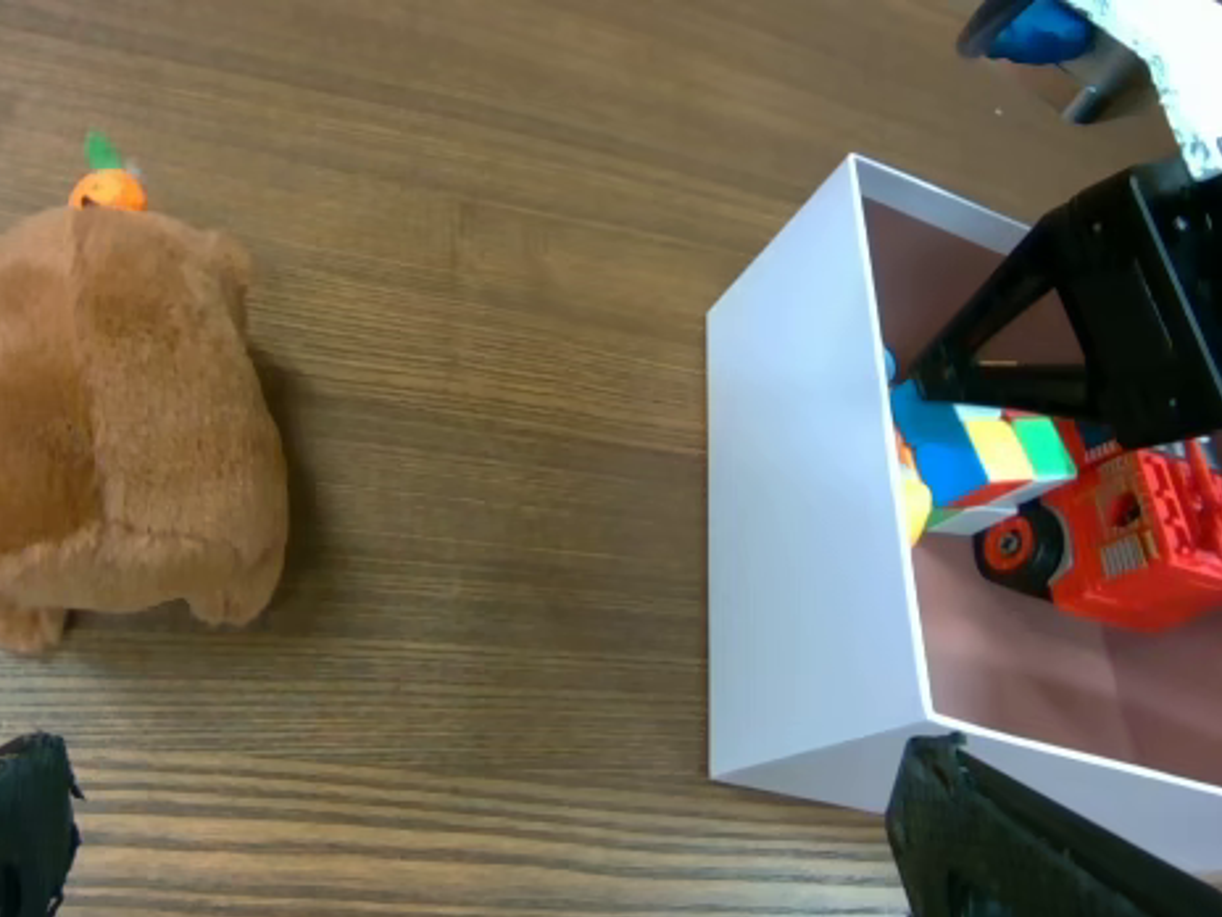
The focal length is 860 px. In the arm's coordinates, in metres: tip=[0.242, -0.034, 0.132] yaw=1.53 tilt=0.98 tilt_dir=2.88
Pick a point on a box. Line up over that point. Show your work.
Box: at (873, 649)
Going straight down, the gripper lands at: (302, 862)
Error right in the picture ≈ 0.124 m
Error up in the picture ≈ 0.046 m
Picture right, in the arm's axes = (cos(yaw), sin(yaw)) = (cos(1.53), sin(1.53)) = (0.041, 0.999)
Picture up, in the arm's axes = (-sin(yaw), cos(yaw)) = (-0.999, 0.041)
Move = error right × picture right + error up × picture up = 0.124 × (0.041, 0.999) + 0.046 × (-0.999, 0.041) = (-0.041, 0.126) m
Target = tip + move = (0.242, -0.034) + (-0.041, 0.126) = (0.201, 0.092) m
Distance to move = √((-0.041)² + 0.126²) = 0.133 m
Lined up already (within 0.02 m)? 0.133 ≥ 0.02, so no
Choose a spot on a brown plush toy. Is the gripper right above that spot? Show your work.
Brown plush toy: at (101, 483)
Going straight down, the gripper lands at: (302, 862)
Error right in the picture ≈ -0.057 m
Error up in the picture ≈ 0.063 m
Picture right, in the arm's axes = (cos(yaw), sin(yaw)) = (cos(1.53), sin(1.53)) = (0.041, 0.999)
Picture up, in the arm's axes = (-sin(yaw), cos(yaw)) = (-0.999, 0.041)
Move = error right × picture right + error up × picture up = -0.057 × (0.041, 0.999) + 0.063 × (-0.999, 0.041) = (-0.065, -0.054) m
Target = tip + move = (0.242, -0.034) + (-0.065, -0.054) = (0.177, -0.088) m
Distance to move = √((-0.065)² + (-0.054)²) = 0.085 m
Lined up (within 0.02 m)? 0.085 ≥ 0.02, so no
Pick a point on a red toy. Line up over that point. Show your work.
Red toy: at (1131, 549)
Going straight down, the gripper lands at: (302, 862)
Error right in the picture ≈ 0.265 m
Error up in the picture ≈ 0.102 m
Picture right, in the arm's axes = (cos(yaw), sin(yaw)) = (cos(1.53), sin(1.53)) = (0.041, 0.999)
Picture up, in the arm's axes = (-sin(yaw), cos(yaw)) = (-0.999, 0.041)
Move = error right × picture right + error up × picture up = 0.265 × (0.041, 0.999) + 0.102 × (-0.999, 0.041) = (-0.091, 0.269) m
Target = tip + move = (0.242, -0.034) + (-0.091, 0.269) = (0.151, 0.235) m
Distance to move = √((-0.091)² + 0.269²) = 0.284 m
Lined up already (within 0.02 m)? 0.284 ≥ 0.02, so no
